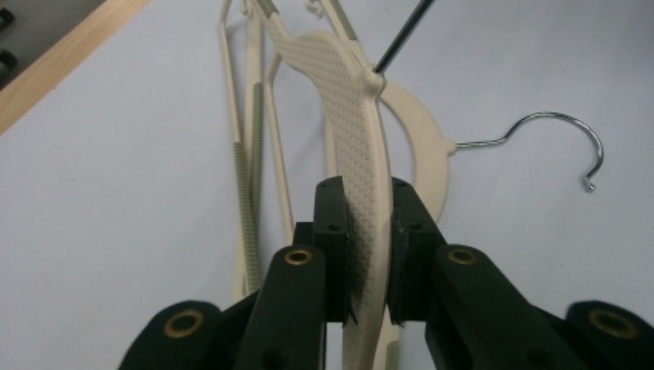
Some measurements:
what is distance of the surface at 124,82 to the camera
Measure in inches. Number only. 11
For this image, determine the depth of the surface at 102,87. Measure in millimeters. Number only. 276
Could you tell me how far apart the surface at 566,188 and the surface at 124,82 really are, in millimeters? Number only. 320
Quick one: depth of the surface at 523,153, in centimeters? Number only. 18
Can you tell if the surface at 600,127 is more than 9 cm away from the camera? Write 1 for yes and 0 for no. 1
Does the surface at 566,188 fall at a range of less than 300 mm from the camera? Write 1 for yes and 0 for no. 1
